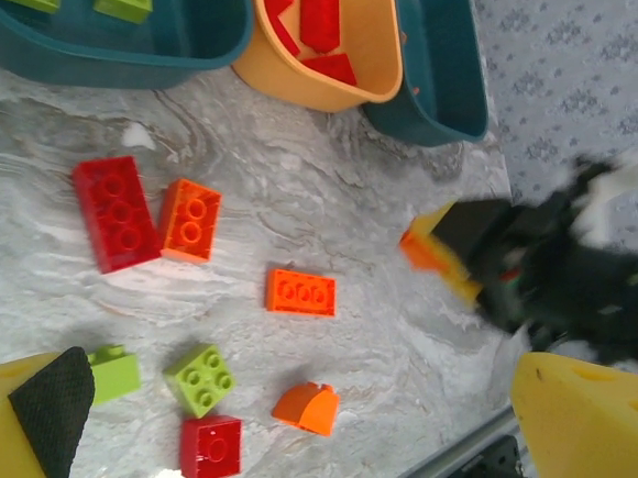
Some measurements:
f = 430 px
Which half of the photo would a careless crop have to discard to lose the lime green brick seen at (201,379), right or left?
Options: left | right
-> left
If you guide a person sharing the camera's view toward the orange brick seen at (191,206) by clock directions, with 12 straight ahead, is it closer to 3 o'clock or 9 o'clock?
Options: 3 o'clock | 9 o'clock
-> 9 o'clock
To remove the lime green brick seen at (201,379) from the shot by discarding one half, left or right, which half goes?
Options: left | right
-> left
